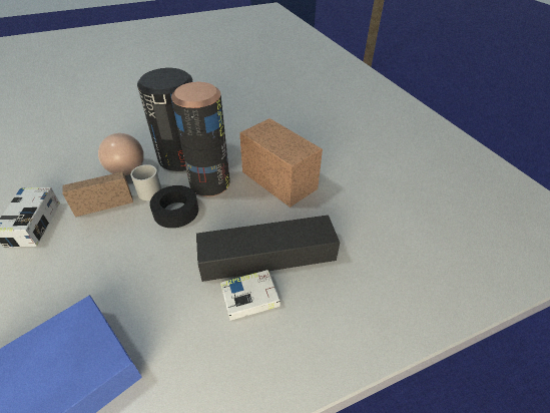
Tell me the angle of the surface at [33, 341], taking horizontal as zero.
Roughly 0 deg
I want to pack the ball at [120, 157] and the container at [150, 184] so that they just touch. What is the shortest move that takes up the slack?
Roughly 17mm
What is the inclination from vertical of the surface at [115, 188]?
Roughly 0 deg
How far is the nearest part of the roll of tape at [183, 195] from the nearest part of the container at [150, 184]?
Roughly 10mm
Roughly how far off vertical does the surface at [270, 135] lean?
Roughly 90 deg
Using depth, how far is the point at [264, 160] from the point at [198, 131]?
Roughly 91mm
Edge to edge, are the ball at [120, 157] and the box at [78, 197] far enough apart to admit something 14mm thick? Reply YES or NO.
YES
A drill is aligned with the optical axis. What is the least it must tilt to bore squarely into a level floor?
Roughly 46 deg
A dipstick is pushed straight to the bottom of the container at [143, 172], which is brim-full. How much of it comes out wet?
Roughly 25mm
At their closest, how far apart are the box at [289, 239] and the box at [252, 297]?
Roughly 5mm
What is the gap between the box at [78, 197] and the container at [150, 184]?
Roughly 7mm
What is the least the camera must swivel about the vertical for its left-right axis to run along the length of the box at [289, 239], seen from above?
Roughly 11 deg
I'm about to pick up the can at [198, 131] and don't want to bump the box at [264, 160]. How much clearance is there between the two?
Roughly 23mm
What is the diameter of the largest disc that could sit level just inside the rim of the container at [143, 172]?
Roughly 28mm
